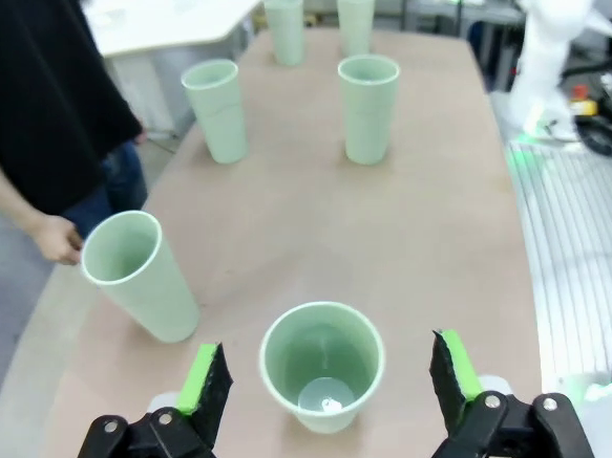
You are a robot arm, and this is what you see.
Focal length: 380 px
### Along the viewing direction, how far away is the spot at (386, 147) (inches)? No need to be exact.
25in

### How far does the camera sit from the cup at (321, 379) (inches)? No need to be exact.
16in

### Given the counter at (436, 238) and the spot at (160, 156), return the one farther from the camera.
The spot at (160, 156)

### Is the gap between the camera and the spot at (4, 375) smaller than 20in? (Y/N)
N

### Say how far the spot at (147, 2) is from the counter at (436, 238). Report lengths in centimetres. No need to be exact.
143cm

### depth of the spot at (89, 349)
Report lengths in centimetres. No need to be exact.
44cm

